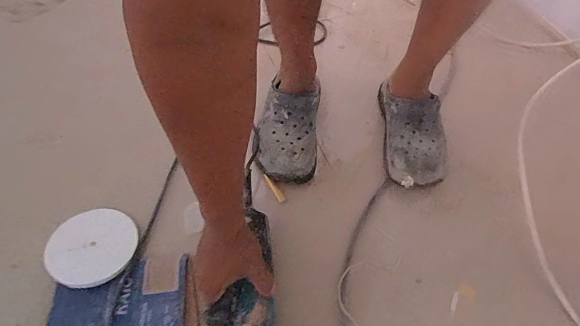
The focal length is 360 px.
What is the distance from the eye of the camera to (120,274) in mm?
525

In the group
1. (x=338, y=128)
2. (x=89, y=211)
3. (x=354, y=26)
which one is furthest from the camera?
(x=354, y=26)

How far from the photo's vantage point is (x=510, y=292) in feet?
1.715

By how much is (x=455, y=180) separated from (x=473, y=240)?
107 millimetres

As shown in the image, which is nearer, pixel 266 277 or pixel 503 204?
pixel 266 277

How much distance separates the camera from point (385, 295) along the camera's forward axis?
531 millimetres

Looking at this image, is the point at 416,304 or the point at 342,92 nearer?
the point at 416,304

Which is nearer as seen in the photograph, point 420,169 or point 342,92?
point 420,169

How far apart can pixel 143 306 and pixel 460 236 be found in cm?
47.7

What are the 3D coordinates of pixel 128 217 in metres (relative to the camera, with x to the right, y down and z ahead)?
(-0.247, 0.083, 0.566)

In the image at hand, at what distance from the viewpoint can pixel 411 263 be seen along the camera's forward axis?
1.808 ft

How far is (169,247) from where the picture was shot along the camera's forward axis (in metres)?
0.555

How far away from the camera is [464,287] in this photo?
533mm

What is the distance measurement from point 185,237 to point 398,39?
0.609m

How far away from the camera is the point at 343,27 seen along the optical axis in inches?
32.11

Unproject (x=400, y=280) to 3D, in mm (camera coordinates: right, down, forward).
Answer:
(165, 175, 540)

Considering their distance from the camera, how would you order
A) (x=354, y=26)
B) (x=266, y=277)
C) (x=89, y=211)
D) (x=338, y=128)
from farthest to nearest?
(x=354, y=26), (x=338, y=128), (x=89, y=211), (x=266, y=277)

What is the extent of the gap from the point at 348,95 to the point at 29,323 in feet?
2.030

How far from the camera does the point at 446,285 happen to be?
53.5 cm

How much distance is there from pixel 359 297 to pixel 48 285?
0.438m

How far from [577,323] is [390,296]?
0.865ft

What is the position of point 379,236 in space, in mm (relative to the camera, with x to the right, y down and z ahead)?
(140, 116, 571)

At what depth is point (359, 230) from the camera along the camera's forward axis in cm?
57.8
